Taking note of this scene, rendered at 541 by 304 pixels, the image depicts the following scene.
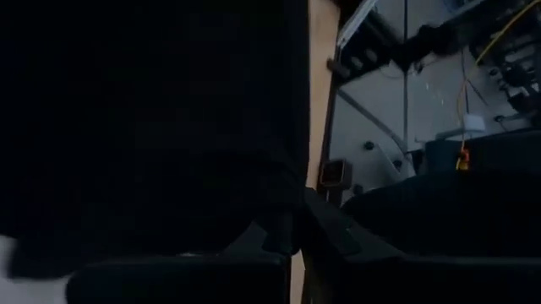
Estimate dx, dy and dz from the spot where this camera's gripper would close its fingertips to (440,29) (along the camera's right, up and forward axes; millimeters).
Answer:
(402, 327, 553)

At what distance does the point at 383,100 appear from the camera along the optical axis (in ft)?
7.583

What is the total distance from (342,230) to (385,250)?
12mm

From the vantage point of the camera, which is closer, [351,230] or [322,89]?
[351,230]

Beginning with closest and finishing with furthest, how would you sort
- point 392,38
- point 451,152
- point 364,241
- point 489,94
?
point 364,241
point 392,38
point 451,152
point 489,94

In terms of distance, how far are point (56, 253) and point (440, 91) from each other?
3.619 m

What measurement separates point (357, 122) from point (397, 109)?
2.154 ft

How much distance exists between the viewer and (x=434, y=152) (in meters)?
1.551

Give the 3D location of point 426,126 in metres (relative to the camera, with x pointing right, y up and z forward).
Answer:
(1.513, 0.279, 2.675)

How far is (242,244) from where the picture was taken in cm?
6.3

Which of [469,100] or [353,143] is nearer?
[353,143]

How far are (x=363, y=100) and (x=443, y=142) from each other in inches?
29.08

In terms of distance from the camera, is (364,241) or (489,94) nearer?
(364,241)

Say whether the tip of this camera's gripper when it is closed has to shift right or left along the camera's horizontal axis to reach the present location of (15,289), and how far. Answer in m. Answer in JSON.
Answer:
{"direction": "left", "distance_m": 0.214}

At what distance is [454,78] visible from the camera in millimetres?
3436

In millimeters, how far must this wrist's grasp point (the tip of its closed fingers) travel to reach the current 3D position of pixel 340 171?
368

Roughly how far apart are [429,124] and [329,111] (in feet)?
8.661

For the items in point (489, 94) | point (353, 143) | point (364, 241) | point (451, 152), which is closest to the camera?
point (364, 241)

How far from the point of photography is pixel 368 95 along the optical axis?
2193 mm

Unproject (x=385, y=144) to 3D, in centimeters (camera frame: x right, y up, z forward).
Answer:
(89.4, 7.8, 217.3)

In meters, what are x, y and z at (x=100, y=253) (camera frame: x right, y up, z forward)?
(-0.141, -0.081, 0.222)

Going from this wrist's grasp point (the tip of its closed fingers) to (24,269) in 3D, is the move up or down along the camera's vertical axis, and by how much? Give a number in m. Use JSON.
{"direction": "down", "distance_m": 0.076}

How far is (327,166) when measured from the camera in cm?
48.4

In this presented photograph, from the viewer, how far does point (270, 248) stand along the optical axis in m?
0.061

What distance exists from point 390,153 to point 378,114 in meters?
0.330

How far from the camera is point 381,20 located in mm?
717

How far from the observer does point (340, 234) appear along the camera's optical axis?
6.8 cm
